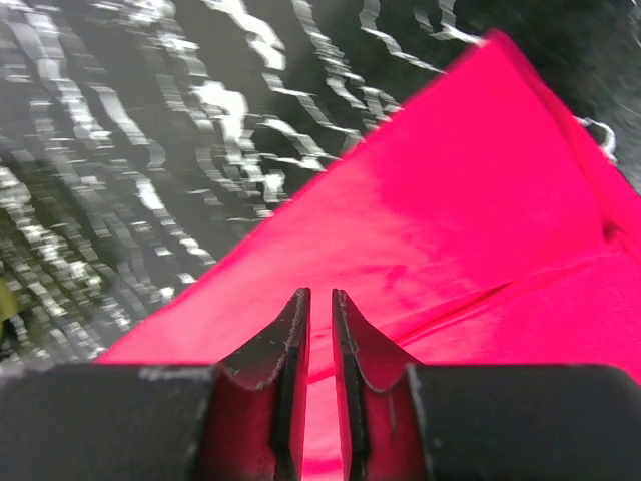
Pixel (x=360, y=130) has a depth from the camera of 22.6 cm.
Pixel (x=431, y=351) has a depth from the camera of 26.2 cm.
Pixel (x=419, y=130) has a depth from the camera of 20.8 cm.
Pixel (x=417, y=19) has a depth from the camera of 19.0 cm.
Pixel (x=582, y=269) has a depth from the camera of 19.3 cm.
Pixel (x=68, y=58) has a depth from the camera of 32.2 cm.
